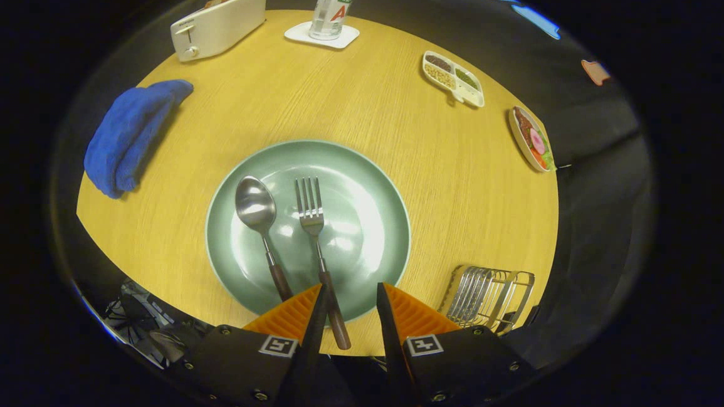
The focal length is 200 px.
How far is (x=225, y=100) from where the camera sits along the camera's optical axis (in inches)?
7.80

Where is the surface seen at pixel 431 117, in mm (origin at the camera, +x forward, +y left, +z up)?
(295, -118, 164)

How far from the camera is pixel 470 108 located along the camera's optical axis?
341 millimetres

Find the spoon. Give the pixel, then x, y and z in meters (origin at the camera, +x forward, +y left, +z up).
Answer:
[256, 208], at (0.179, 0.103, -0.006)

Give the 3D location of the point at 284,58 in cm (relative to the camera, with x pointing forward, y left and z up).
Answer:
(23.5, 13.0, 28.4)

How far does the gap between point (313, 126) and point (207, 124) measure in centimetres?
15.1

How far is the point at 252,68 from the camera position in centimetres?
21.7

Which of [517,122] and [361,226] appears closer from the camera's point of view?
[361,226]

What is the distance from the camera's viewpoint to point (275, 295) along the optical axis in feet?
0.568

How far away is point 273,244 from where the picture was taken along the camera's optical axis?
18.6 cm

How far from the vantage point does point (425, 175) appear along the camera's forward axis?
267 mm

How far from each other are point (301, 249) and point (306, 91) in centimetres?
24.0

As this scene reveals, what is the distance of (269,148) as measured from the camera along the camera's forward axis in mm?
174

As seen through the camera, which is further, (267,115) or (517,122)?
(517,122)

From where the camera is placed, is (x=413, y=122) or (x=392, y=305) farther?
(x=413, y=122)

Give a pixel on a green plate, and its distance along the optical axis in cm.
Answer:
(382, 224), 21.8 cm

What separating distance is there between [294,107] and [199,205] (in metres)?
0.184

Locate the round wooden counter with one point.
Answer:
(356, 98)

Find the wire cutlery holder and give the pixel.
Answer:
(489,296)

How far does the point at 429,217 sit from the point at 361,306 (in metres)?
0.152

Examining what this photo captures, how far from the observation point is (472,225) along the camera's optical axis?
0.279 meters
